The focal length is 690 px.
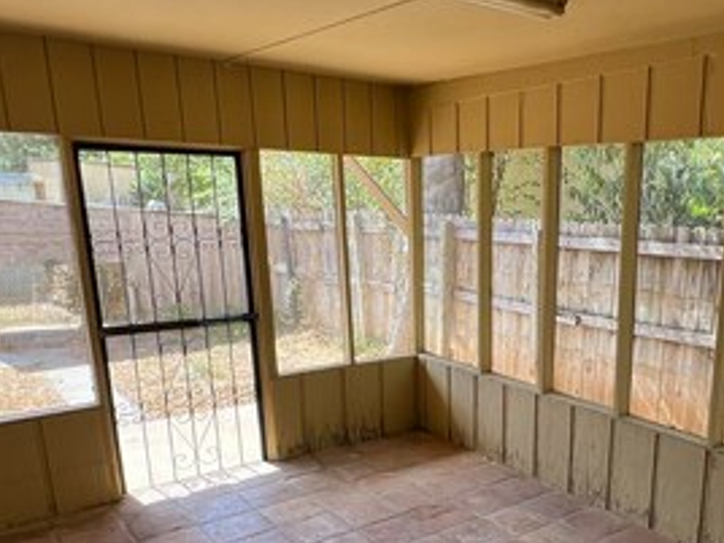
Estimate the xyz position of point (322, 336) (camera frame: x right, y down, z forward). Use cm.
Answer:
(-22, 50, 517)

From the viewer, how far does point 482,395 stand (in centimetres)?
472

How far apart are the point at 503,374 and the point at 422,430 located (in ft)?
3.50

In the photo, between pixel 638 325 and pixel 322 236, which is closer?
pixel 638 325

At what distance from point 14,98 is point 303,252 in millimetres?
1772

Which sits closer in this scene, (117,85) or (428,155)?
(117,85)

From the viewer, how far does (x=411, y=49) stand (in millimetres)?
3937

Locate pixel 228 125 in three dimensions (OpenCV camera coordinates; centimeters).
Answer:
(-71, -82, 463)

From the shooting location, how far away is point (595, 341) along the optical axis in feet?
12.6

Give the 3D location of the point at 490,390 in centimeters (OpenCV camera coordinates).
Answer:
(91, 83, 464)

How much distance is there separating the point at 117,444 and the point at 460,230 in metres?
2.54

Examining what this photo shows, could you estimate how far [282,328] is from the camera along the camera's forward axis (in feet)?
16.3

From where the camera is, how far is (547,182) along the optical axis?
4037 millimetres

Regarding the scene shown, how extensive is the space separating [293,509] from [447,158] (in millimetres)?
2577

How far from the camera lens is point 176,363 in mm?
4651

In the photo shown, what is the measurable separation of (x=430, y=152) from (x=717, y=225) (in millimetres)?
2296

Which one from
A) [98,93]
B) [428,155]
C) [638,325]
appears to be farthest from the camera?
[428,155]

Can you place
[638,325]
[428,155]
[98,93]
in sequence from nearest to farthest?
1. [638,325]
2. [98,93]
3. [428,155]

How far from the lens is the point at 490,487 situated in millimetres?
4139

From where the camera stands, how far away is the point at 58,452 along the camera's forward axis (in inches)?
166

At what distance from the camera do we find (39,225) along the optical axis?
166 inches

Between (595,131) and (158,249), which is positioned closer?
(595,131)

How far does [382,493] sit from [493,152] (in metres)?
2.27
